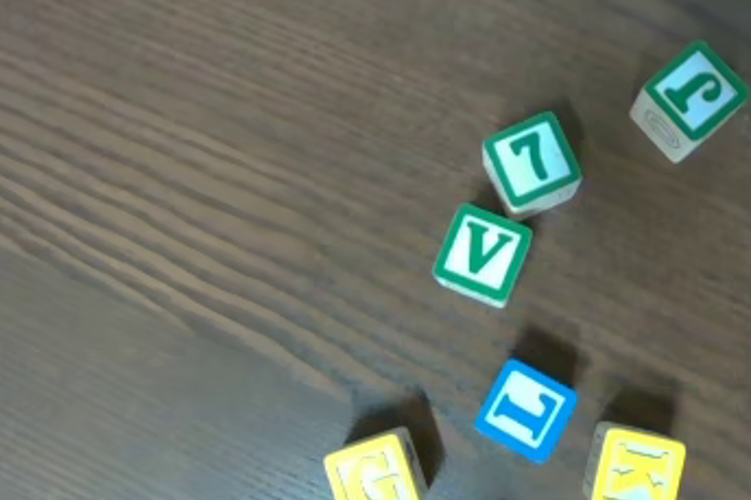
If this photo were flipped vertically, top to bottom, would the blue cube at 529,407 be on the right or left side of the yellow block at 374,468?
Right.
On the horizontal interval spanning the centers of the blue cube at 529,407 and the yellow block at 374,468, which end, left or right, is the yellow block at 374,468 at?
Left.
